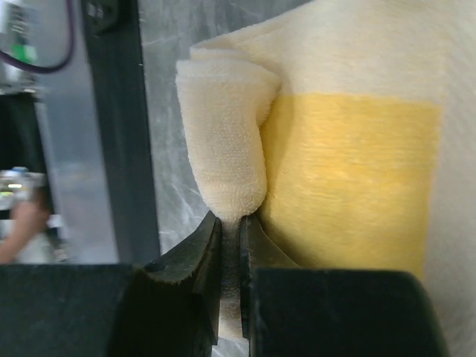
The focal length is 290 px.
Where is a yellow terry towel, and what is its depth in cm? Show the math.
Position in the image: (313, 105)
Opposite edges: (199, 186), (434, 176)
Apparent span = sqrt((434 - 199)^2 + (186 - 176)^2) = 235 px
Physical span ≈ 8.4 cm
Depth = focal length * physical span / apparent span = 290 * 8.4 / 235 = 10.4 cm
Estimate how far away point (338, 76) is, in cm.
9.3
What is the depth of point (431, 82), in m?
0.079
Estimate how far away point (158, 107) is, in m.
0.219
